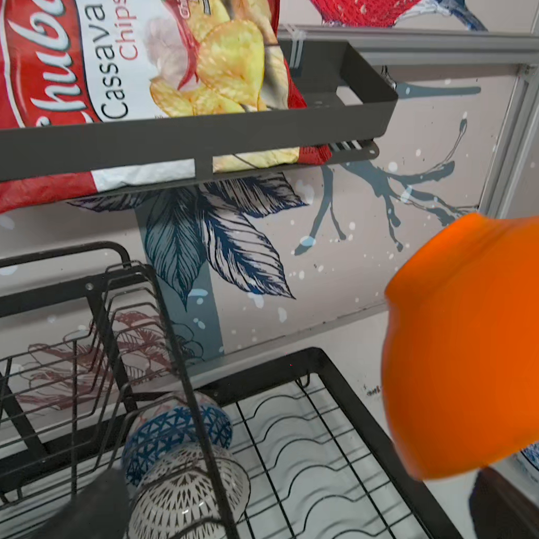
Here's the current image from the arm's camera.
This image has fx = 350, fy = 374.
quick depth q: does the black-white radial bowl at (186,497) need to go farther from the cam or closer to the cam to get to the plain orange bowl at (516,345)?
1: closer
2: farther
1
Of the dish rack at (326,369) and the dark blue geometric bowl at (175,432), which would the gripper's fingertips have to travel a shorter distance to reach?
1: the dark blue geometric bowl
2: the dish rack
1
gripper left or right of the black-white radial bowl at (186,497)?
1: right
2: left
1
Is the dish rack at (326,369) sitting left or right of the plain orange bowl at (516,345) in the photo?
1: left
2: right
1
